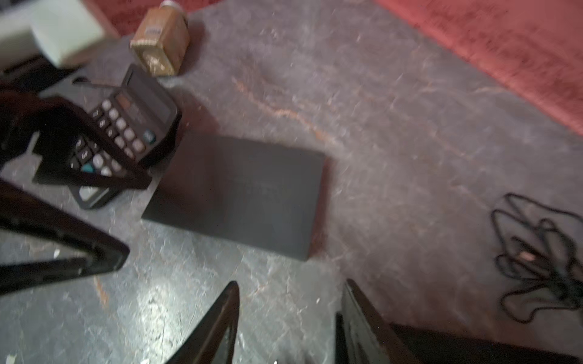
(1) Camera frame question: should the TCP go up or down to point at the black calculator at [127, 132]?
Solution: up
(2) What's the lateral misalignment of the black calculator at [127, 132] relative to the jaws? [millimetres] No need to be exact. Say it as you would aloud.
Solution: one hundred eighty-five millimetres to the left
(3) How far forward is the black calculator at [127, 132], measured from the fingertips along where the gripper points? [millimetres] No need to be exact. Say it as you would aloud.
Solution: one hundred seventy-five millimetres
